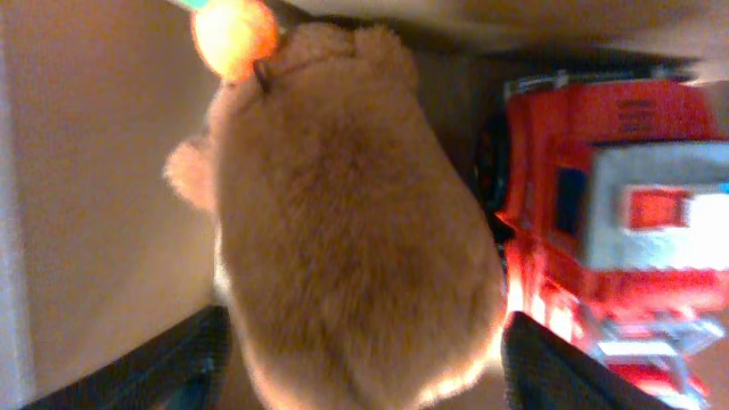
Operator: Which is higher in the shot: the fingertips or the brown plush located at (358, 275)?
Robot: the brown plush located at (358, 275)
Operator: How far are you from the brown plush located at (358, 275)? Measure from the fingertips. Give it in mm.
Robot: 17
